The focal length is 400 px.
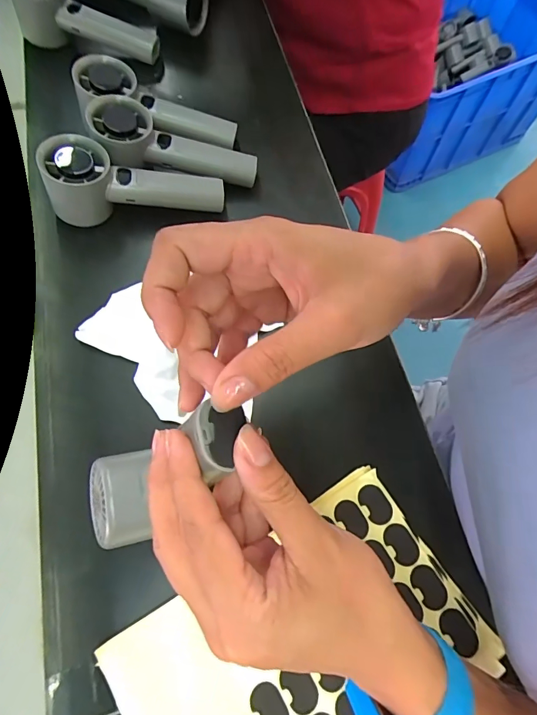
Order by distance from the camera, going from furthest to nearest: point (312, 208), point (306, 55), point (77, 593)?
point (306, 55) → point (312, 208) → point (77, 593)

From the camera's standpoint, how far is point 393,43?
588 mm

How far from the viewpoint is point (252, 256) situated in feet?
0.52

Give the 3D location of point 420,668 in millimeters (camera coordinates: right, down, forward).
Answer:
(63, 129, 168)

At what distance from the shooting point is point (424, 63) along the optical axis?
64.2 cm

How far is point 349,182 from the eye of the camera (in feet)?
2.56

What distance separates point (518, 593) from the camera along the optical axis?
7.19 inches

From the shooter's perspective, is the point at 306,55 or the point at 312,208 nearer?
the point at 312,208

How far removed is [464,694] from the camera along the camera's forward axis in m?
0.17

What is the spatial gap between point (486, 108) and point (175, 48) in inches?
44.59

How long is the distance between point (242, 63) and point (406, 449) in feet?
1.75

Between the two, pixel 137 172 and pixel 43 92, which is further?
pixel 43 92

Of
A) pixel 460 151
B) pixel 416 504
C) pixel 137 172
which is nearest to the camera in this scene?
pixel 416 504

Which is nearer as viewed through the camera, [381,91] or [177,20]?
[177,20]

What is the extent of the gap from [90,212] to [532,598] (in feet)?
1.38

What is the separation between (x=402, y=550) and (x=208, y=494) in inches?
7.92

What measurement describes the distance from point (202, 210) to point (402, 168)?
3.652ft

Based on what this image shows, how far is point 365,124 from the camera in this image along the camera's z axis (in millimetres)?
671

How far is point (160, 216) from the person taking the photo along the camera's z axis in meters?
0.39

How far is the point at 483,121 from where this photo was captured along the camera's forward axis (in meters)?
1.28

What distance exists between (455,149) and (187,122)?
1.25m

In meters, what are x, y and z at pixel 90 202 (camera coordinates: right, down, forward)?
(-0.163, -0.142, 0.371)

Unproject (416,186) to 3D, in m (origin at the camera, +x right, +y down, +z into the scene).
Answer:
(0.511, -0.590, 1.393)
